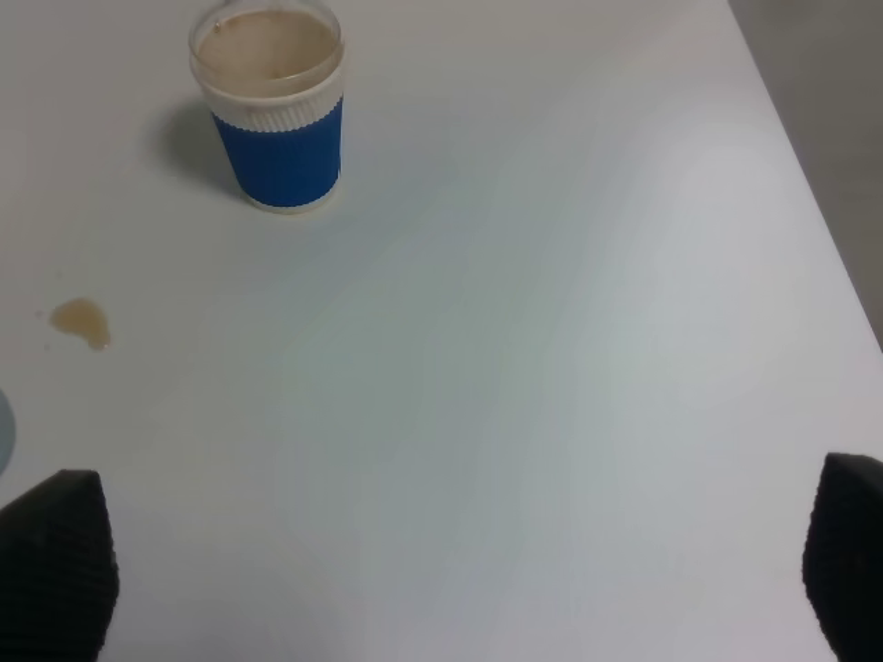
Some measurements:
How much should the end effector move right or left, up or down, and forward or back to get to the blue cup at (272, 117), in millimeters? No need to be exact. 83 left / 18 up / 312 forward
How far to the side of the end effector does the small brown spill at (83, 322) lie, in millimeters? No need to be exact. 177 left
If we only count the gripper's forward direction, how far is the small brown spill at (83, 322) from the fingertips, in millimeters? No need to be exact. 284
